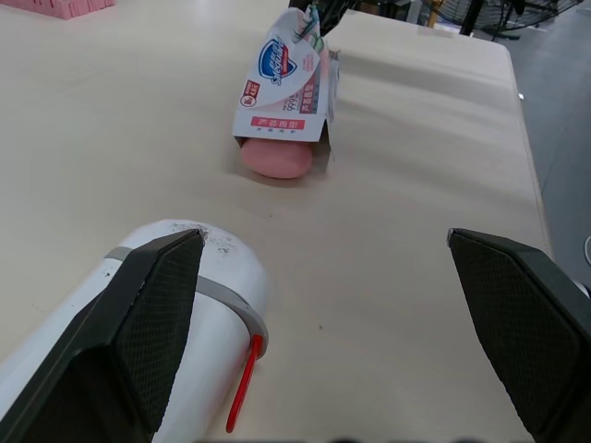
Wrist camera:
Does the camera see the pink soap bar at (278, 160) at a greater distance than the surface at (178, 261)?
yes

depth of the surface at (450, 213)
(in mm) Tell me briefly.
The surface at (450, 213) has a depth from the camera of 241 millimeters.

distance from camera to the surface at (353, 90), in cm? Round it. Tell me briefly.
The surface at (353, 90) is at a depth of 37 centimeters.

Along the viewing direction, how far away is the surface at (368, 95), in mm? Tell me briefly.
The surface at (368, 95) has a depth from the camera of 369 millimeters.

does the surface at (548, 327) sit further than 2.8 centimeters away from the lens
yes

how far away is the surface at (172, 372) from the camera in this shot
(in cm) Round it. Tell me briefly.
The camera sees the surface at (172, 372) at a depth of 8 centimeters.

